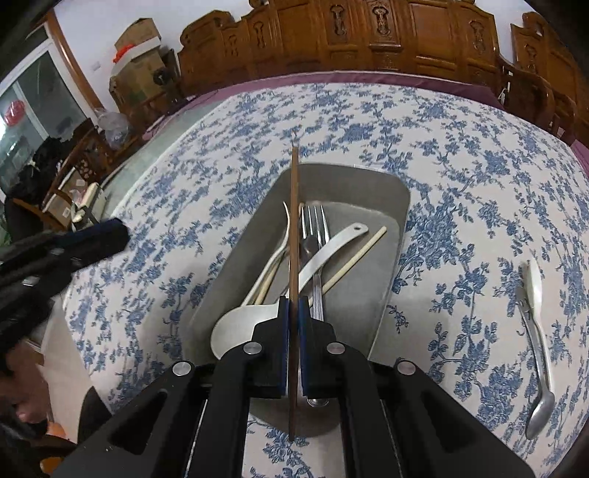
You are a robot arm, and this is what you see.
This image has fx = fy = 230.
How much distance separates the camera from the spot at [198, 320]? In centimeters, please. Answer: Roughly 15.3 cm.
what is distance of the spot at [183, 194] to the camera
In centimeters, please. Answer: The depth is 34.4 cm.
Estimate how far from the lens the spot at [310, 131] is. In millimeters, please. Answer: It's roughly 347 mm from the lens.
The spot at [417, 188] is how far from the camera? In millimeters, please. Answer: 228 mm, roughly.
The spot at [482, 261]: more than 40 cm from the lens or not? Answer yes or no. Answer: no
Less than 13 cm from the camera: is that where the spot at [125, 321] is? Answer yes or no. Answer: no
